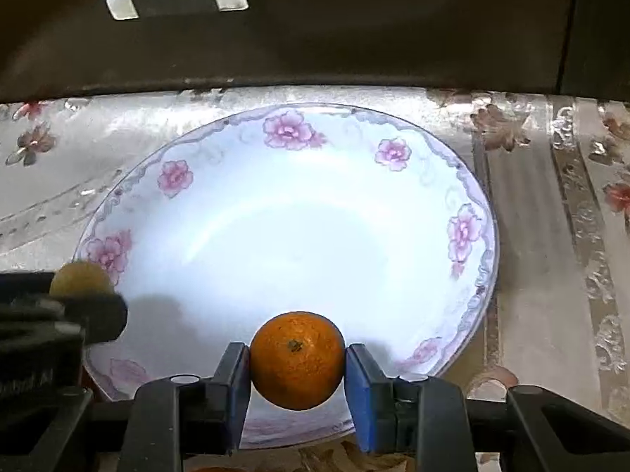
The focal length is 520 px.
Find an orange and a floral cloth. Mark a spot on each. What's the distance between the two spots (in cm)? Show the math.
Orange: pixel (297, 359), depth ≈ 13.1 cm
Floral cloth: pixel (616, 241), depth ≈ 21.7 cm
Offset across the image ≈ 15.4 cm
Depth offset = 21.7 − 13.1 = 8.6 cm
Total distance = √(offset across the image² + depth offset²) = √(15.4² + 8.6²) = 17.6 cm
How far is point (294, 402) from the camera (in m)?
0.132
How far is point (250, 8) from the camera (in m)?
0.283
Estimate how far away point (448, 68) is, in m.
0.283
